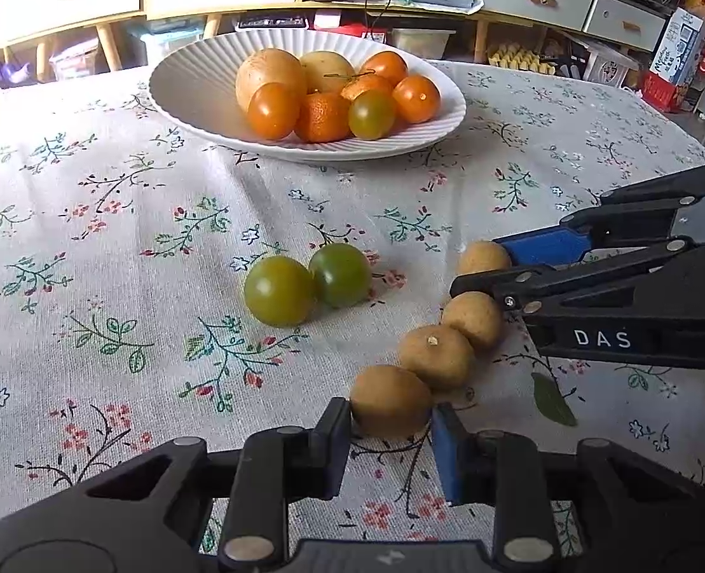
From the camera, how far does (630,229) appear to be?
17.9 centimetres

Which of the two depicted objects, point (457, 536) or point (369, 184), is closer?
point (457, 536)

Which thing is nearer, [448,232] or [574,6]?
[448,232]

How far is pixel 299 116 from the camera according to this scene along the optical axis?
26.9cm

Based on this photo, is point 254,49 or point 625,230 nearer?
point 625,230

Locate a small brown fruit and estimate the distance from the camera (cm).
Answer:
(390, 400), 14.5 cm

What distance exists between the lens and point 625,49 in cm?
145.6

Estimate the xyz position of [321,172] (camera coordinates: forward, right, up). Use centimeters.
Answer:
(26.9, -1.8, 6.6)

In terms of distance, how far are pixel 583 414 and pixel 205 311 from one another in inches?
6.52

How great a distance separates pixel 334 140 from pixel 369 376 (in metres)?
0.18

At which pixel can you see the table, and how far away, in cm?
(86, 249), 20.4 cm

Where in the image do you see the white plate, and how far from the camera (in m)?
[182, 77], 0.283 m

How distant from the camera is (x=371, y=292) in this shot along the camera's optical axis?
0.698 ft

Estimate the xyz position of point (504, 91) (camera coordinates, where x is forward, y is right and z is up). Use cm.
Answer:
(42.6, 14.7, 19.5)

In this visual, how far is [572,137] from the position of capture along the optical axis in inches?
14.64

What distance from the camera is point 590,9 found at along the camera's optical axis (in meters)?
1.27

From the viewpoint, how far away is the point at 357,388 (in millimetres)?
151

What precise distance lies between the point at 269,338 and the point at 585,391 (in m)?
0.14

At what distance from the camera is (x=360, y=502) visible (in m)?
0.15

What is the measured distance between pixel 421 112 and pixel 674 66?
6.112 ft
